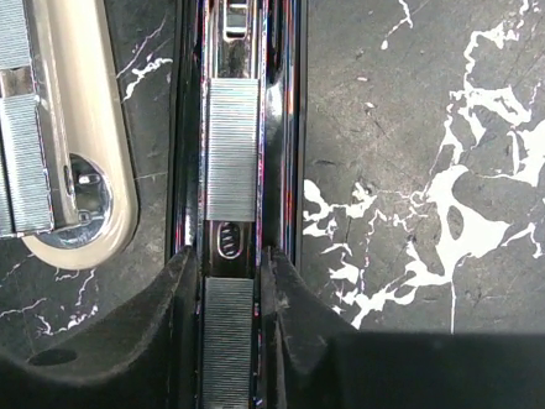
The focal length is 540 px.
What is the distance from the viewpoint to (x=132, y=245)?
16.5cm

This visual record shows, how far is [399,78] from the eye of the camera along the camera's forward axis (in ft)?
0.52

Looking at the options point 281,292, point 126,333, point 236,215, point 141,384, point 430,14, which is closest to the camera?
point 141,384

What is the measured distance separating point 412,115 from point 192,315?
0.290 ft

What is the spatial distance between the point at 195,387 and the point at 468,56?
0.12 meters

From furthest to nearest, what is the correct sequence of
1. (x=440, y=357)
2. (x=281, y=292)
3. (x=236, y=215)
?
1. (x=236, y=215)
2. (x=281, y=292)
3. (x=440, y=357)

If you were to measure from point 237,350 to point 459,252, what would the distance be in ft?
0.25

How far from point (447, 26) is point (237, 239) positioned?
0.09m

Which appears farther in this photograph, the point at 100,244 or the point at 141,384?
the point at 100,244

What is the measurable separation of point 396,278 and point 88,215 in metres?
0.09

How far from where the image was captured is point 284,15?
5.42 inches

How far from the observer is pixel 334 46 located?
157 millimetres

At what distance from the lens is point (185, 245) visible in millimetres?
139

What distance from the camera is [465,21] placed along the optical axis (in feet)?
0.51

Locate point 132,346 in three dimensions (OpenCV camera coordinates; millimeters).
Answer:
(-21, 21, 79)

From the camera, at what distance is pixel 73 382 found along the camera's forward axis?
0.04 metres

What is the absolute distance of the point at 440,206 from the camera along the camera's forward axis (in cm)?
16.0

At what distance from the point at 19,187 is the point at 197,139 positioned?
4.6 centimetres

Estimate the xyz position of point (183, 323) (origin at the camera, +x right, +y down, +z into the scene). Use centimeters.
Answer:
(-1.7, 2.2, 10.0)

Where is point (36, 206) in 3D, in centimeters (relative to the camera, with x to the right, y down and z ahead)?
(-6.0, 0.1, 13.4)

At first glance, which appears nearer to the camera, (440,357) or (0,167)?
(440,357)

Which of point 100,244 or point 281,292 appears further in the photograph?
point 100,244

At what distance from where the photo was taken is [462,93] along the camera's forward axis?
0.515 feet
